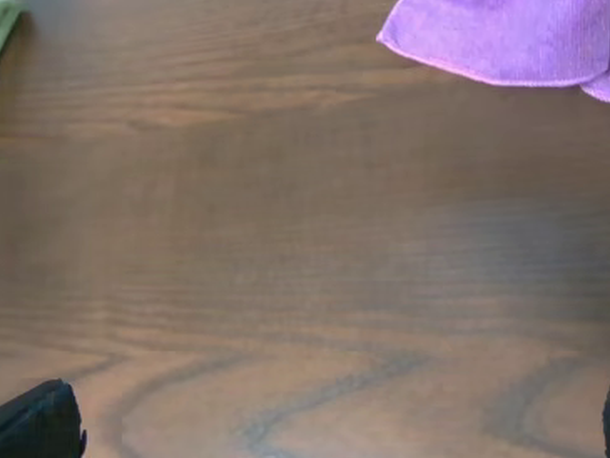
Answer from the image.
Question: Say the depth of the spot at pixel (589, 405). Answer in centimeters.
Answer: 25.6 cm

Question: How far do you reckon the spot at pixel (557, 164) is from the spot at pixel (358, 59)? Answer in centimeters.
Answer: 16.1 cm

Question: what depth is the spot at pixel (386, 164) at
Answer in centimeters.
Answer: 34.9 cm

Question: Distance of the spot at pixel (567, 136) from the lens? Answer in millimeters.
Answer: 313 mm

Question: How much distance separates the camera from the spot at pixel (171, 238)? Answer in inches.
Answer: 15.2 in

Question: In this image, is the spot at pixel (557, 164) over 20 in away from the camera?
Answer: No

